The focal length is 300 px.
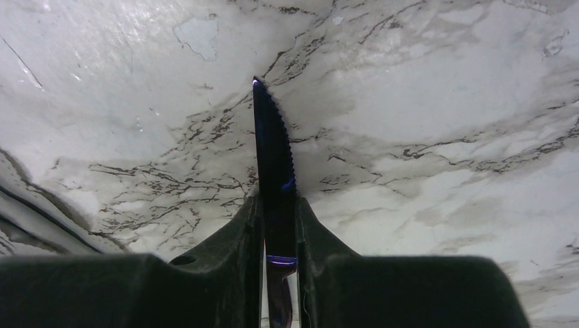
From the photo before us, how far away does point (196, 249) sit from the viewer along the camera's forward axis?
82 millimetres

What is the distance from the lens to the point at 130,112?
12.2 centimetres

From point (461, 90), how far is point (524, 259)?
133mm

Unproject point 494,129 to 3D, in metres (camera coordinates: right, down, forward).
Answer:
(0.086, -0.015, 0.124)

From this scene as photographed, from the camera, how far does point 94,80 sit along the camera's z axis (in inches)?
4.46

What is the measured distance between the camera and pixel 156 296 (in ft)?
0.117

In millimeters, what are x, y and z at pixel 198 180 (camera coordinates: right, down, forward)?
(-45, 7, 143)

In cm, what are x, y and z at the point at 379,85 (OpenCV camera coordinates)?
(3.4, -3.1, 11.3)

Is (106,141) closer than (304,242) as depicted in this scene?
No

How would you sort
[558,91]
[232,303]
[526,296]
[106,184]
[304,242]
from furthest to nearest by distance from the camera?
[526,296], [106,184], [558,91], [304,242], [232,303]

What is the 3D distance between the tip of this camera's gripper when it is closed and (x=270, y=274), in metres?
0.046

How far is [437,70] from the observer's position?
0.109 metres

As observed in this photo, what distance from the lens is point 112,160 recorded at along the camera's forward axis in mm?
137

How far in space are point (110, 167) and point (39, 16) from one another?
0.065 metres

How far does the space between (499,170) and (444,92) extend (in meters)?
0.054

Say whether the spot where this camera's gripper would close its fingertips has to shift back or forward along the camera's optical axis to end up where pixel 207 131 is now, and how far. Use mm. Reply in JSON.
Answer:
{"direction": "back", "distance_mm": 22}

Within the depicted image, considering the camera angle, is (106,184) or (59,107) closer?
(59,107)

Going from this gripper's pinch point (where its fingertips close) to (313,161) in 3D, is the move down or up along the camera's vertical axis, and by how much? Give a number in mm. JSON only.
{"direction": "up", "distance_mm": 21}

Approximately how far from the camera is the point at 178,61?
0.356 ft

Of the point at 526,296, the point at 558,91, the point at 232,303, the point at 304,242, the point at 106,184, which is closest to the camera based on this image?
the point at 232,303

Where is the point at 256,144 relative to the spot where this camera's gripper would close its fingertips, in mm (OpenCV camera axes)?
(-10, -28, -22)

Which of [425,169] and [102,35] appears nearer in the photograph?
[102,35]

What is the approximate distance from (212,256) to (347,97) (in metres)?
0.077

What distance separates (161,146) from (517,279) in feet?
0.759

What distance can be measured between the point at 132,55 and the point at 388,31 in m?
0.092

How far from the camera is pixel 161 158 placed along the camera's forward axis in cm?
13.6

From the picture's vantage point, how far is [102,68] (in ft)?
0.362
